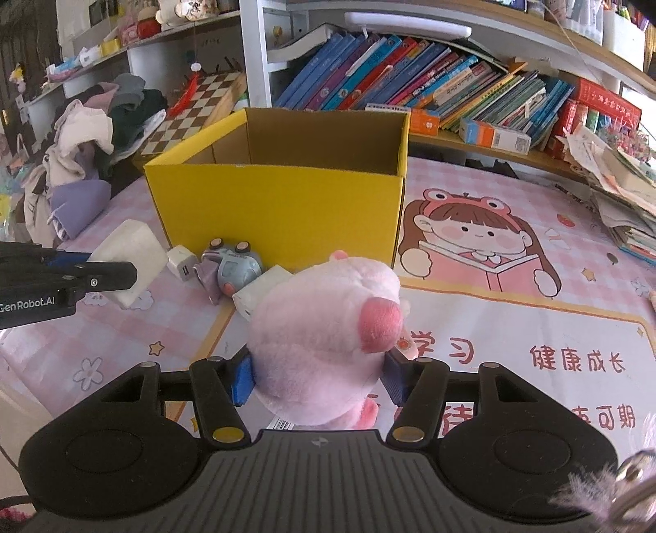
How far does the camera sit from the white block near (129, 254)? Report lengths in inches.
7.2 in
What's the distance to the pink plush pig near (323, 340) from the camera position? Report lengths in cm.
10.5 cm
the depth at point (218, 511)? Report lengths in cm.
3.5 cm
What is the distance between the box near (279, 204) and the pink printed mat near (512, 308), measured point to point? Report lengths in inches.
9.5 in
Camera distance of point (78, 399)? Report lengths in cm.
19.4 cm
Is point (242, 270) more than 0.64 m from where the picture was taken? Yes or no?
no
